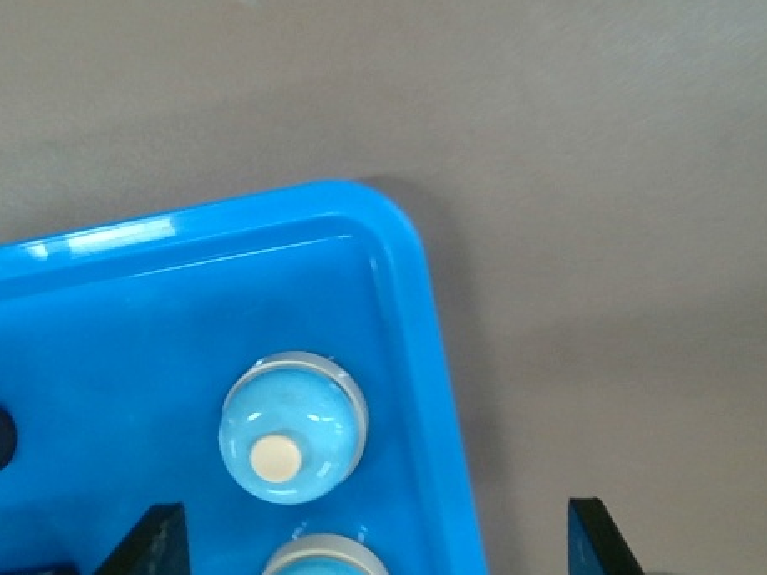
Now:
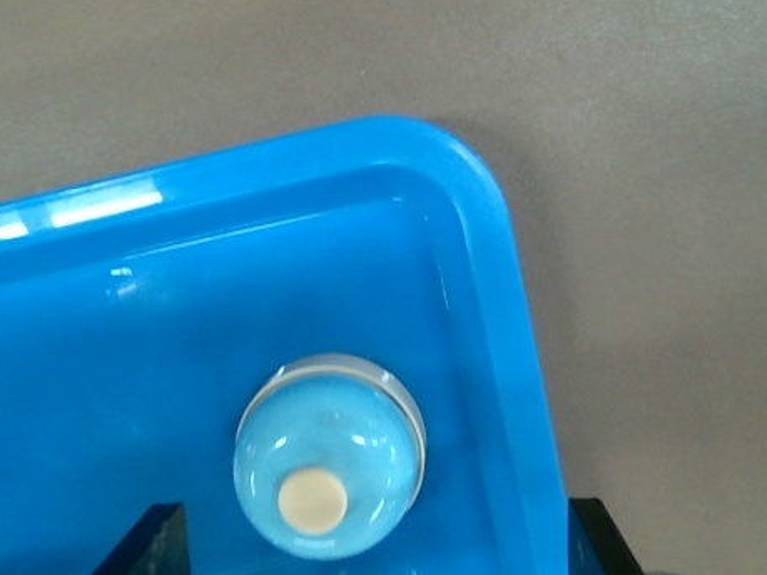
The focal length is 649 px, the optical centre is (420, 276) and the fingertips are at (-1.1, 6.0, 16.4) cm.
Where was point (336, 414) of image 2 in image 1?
[295, 396]
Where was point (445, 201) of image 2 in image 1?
[379, 244]
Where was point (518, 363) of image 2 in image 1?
[429, 362]
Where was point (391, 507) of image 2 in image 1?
[336, 466]
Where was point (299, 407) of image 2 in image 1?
[269, 390]
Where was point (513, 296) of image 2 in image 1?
[426, 314]
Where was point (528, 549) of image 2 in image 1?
[437, 499]
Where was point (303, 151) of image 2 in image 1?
[276, 205]
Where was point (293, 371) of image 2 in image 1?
[267, 363]
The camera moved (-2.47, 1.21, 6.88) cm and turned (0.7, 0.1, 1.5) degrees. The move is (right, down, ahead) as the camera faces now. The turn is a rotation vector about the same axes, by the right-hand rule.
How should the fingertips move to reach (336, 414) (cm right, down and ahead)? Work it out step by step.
In image 1: (295, 396)
Lens distortion: small
With the camera's turn undone = (295, 396) rotated by (-0.7, -0.1, -1.5) degrees = (297, 408)
Shift in x = 297 − 336 = -39 px
Pixels from centre = 297 − 420 = -123 px
Depth = (focal length × move right − pixels from centre × move ahead) ÷ shift = (649 × (-2.47) − (-123) × 6.88) ÷ (-39) = (-1603.03 − (-846.24)) ÷ (-39) = -756.79 ÷ (-39) = 19.4 cm
Right of the camera = (x − centre x) × depth ÷ focal length = (336 − 420) × 19.4 ÷ 649 = -2.5 cm
Down from the camera = (y − centre y) × depth ÷ focal length = (414 − 276) × 19.4 ÷ 649 = 4.1 cm
Offset = (right, down, depth) − fingertips = (-2.5, 4.1, 19.4) − (-1.1, 6.0, 16.4) = (-1.4, -1.9, 3.0) cm
Between the fingers? no
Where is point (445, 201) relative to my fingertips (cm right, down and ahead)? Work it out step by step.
In image 1: (379, 244)
Lens distortion: small
With the camera's turn undone = (379, 244) rotated by (-0.7, -0.1, -1.5) degrees = (377, 253)
Shift in x = 377 − 445 = -68 px
Pixels from centre = 377 − 420 = -43 px
Depth = (focal length × move right − pixels from centre × move ahead) ÷ shift = (649 × (-2.47) − (-43) × 6.88) ÷ (-68) = (-1603.03 − (-295.84)) ÷ (-68) = -1307.19 ÷ (-68) = 19.2 cm
Right of the camera = (x − centre x) × depth ÷ focal length = (445 − 420) × 19.2 ÷ 649 = 0.7 cm
Down from the camera = (y − centre y) × depth ÷ focal length = (201 − 276) × 19.2 ÷ 649 = -2.2 cm
Offset = (right, down, depth) − fingertips = (0.7, -2.2, 19.2) − (-1.1, 6.0, 16.4) = (1.8, -8.2, 2.8) cm
Between the fingers? no
